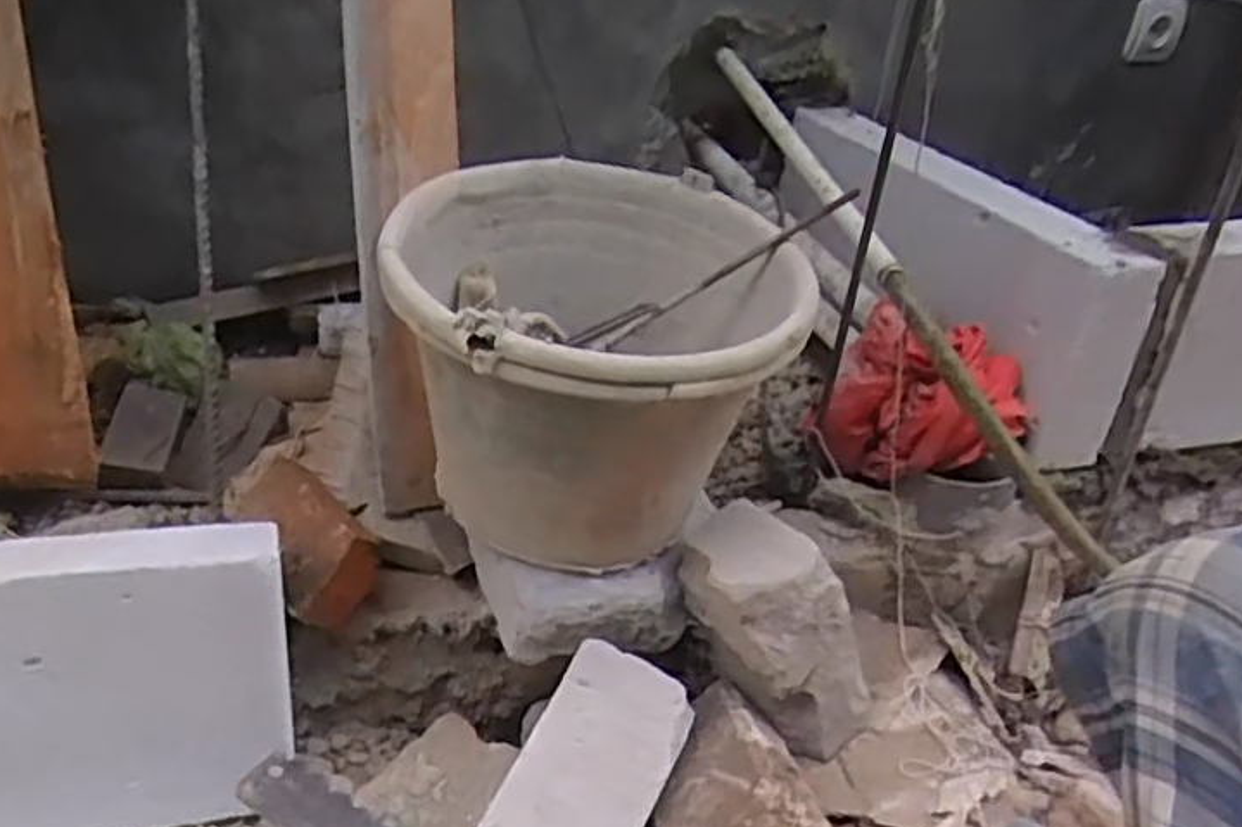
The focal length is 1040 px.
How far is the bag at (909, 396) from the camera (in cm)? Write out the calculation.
Edge pixels: (822, 426), (1030, 426)
Physical size ≈ 19.5 cm
Apparent size = 1030 − 822 = 208 px
Depth = focal length × physical size ÷ apparent size = 1040 × 19.5 ÷ 208 = 97.5 cm
